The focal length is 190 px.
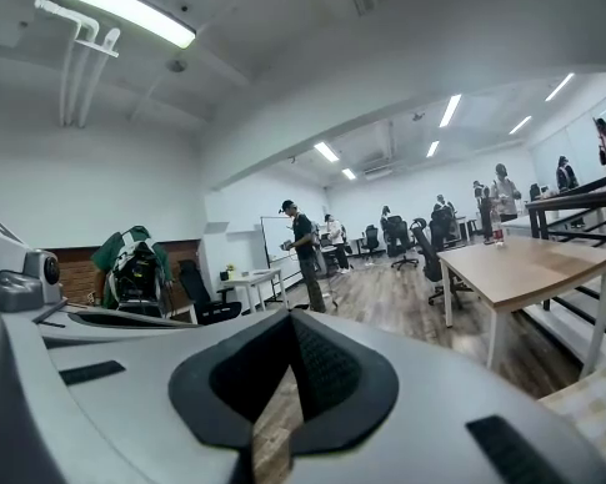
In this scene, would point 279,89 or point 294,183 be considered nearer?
point 279,89

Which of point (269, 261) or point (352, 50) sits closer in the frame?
point (352, 50)

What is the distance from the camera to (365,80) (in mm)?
1396

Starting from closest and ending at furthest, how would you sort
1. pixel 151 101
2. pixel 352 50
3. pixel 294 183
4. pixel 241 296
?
pixel 352 50, pixel 151 101, pixel 241 296, pixel 294 183

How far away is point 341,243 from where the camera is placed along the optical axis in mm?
5139

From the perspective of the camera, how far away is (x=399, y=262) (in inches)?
171.78

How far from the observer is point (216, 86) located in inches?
72.50

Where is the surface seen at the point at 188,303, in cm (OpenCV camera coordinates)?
(-109.9, 63.0, 165.4)

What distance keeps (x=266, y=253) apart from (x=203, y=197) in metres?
1.500

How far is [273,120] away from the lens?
6.230 ft

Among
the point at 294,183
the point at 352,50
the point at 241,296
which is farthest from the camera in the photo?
the point at 294,183

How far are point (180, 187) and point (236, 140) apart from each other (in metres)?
1.045

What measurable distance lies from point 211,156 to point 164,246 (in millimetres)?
1431

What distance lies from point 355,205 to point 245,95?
14.627 feet

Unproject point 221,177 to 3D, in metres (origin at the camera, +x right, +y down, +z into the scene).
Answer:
(-1.123, -0.872, 2.376)

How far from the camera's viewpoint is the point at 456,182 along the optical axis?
171.52 inches

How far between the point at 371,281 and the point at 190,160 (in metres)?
3.958

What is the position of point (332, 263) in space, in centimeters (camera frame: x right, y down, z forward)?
(89.5, 66.0, 569.1)

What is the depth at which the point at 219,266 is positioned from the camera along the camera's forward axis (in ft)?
8.946

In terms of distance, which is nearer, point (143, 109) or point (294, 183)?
point (143, 109)

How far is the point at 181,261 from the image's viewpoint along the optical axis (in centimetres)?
224.7

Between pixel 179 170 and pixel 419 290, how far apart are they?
3.978 m

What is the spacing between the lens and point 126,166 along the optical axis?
1.627 m
